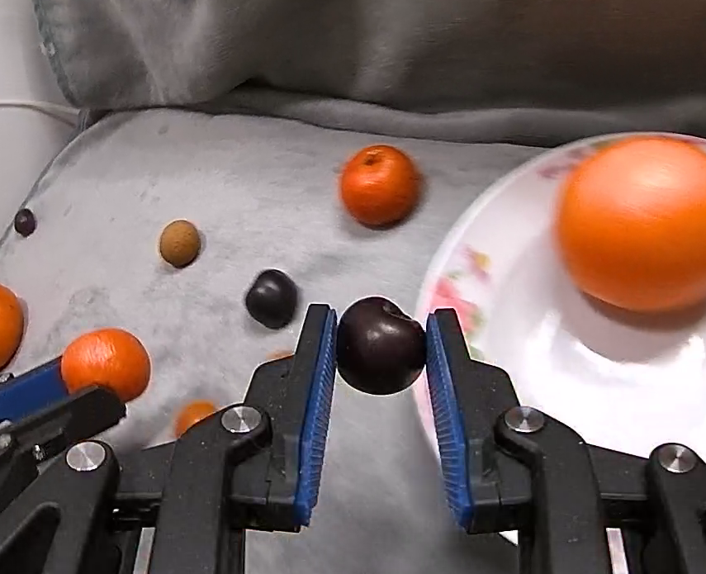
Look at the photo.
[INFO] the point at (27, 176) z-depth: 0.426 metres.
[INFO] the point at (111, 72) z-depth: 0.374 metres.
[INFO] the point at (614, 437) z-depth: 0.167 metres.
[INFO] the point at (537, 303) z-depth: 0.202 metres.
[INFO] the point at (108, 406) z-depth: 0.168 metres.
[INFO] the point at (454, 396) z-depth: 0.092 metres.
